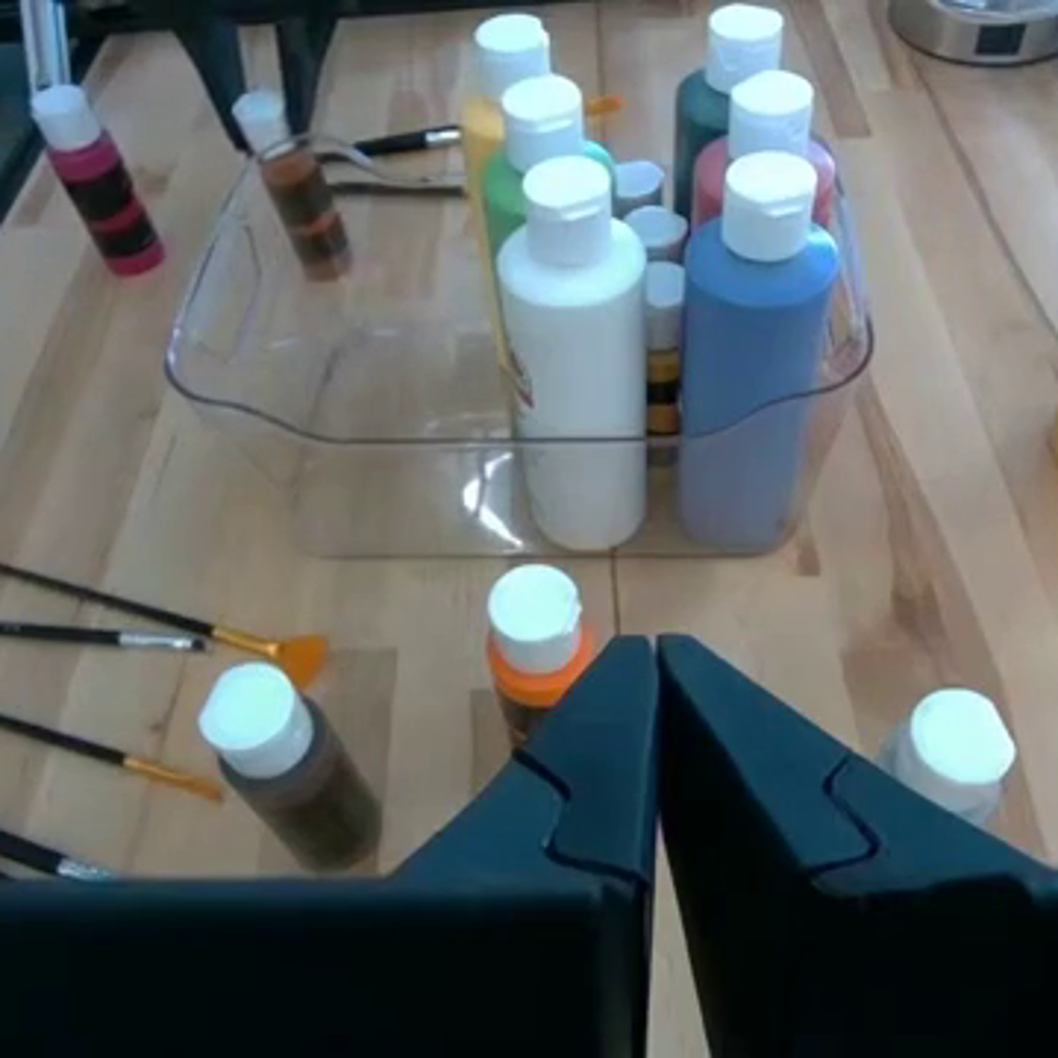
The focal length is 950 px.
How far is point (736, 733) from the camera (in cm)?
7.9
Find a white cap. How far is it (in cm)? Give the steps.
Position in the image: (254, 718)
Opposite edges: (218, 681), (297, 760)
Size in the image = sqrt((297 - 218)^2 + (760 - 681)^2) = 112 px
True size: about 3.1 cm
Depth = focal length * true size / size in the image = 950 * 3.1 / 112 = 26.3 cm
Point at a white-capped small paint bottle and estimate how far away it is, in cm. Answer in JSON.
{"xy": [947, 753], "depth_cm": 24.4}
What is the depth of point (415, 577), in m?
0.408
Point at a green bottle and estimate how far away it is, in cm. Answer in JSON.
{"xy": [542, 104], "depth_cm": 31.4}
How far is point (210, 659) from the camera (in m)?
0.387
